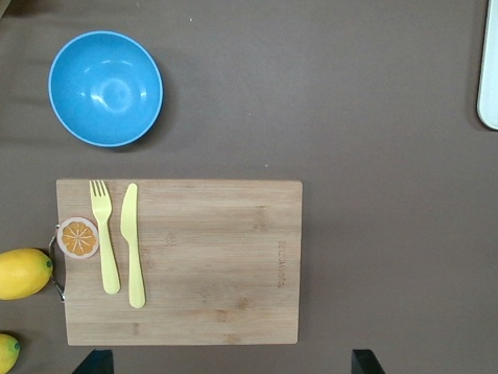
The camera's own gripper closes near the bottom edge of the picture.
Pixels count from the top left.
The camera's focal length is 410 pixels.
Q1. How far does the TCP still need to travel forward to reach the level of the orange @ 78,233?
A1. 0.382 m.

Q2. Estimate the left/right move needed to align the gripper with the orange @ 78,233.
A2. Left 0.235 m.

